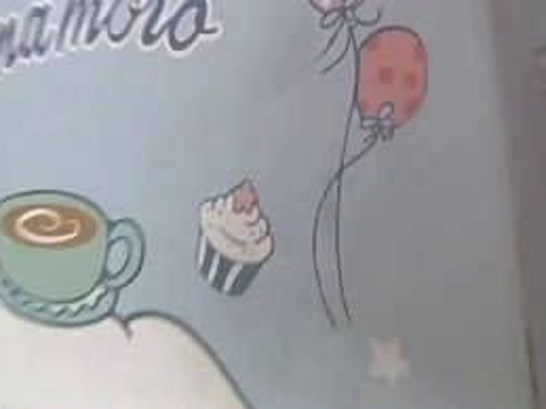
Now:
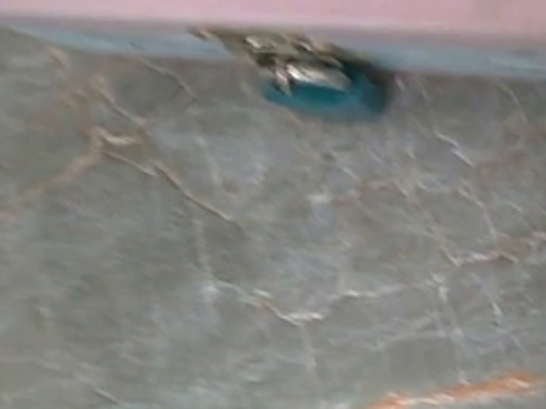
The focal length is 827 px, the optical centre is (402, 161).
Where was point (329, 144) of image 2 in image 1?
out of view
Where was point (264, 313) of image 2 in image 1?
out of view
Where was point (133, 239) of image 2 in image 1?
out of view
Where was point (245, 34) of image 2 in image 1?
out of view
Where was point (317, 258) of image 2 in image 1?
out of view
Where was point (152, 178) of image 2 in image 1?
out of view
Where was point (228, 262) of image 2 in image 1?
out of view
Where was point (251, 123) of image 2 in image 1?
out of view
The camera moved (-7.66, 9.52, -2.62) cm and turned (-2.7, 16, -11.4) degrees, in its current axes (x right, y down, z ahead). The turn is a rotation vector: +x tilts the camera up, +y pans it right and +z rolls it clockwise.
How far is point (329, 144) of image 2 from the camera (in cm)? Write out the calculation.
In image 1: out of view, so can't triangulate
Depth by eye ≈ 21.7 cm
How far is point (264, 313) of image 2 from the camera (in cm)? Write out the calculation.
In image 1: out of view, so can't triangulate
Depth by eye ≈ 21.9 cm
